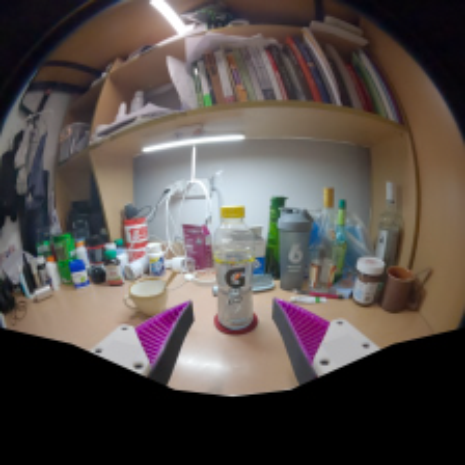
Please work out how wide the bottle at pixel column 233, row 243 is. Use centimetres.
around 5.8 cm
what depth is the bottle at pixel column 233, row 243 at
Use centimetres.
around 26.3 cm
